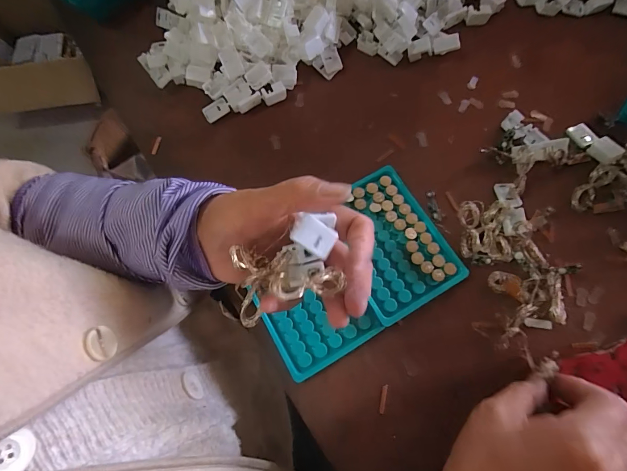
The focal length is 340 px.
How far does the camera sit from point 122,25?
0.42 meters

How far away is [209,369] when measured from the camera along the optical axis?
0.33 meters

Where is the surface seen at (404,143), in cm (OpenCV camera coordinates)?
(9.8, -9.9, 37.3)

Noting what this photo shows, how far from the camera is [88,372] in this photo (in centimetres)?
21.5

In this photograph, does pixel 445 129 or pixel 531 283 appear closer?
pixel 531 283

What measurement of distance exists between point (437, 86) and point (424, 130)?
0.06m

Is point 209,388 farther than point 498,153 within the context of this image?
No

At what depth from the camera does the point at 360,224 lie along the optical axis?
0.755 feet

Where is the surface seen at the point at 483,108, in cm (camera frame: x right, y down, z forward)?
(19.2, -14.4, 39.1)

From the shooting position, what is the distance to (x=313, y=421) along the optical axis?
0.29 meters

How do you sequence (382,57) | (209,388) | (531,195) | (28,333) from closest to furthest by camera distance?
(28,333), (209,388), (531,195), (382,57)

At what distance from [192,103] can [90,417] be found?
314 millimetres

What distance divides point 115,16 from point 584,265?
1.944ft

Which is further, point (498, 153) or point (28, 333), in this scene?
point (498, 153)

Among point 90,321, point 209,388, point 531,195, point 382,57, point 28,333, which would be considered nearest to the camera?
point 28,333

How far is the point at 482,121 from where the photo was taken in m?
0.38

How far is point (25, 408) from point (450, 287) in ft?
1.02

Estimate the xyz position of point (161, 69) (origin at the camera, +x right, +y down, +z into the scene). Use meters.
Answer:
(-0.170, -0.186, 0.387)

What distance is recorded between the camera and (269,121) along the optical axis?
1.262 ft

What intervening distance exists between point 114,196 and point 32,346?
0.12m

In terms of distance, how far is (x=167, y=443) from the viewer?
0.23m

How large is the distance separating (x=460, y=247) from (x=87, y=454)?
319 mm

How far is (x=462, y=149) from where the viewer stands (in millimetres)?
372
